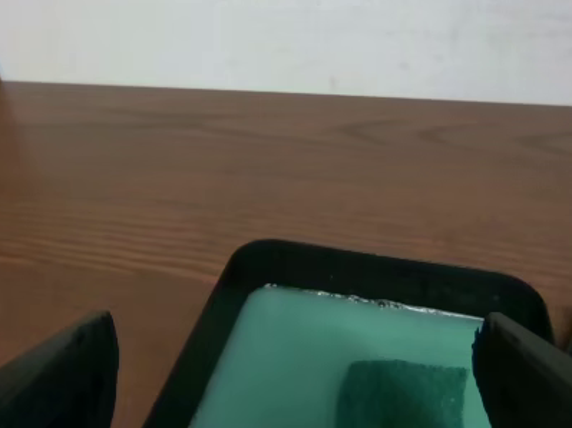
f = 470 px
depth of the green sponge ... 9 inches.
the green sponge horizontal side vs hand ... Right.
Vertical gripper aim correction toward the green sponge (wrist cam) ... Down.
